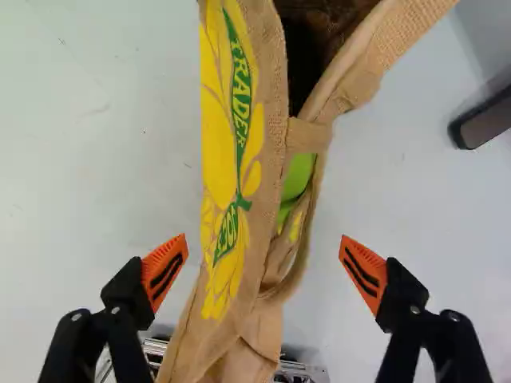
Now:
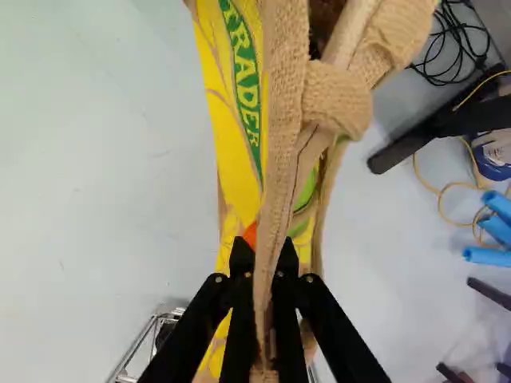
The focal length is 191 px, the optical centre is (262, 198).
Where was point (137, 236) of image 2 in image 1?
[81, 242]
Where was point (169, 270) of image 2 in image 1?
hidden
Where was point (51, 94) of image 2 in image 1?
out of view
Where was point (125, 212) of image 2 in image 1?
[57, 207]
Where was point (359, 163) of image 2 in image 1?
[437, 129]
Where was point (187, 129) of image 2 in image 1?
[134, 63]
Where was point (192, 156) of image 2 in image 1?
[149, 115]
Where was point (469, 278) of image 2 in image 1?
out of view
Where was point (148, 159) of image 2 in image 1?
[76, 120]
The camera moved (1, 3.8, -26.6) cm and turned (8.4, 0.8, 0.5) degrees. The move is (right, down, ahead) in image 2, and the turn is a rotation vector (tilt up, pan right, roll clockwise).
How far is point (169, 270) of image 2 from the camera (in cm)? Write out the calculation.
In image 1: hidden, so can't triangulate
Depth ≈ 71.8 cm
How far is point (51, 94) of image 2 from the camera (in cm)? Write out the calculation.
In image 1: out of view, so can't triangulate
Depth ≈ 61.1 cm
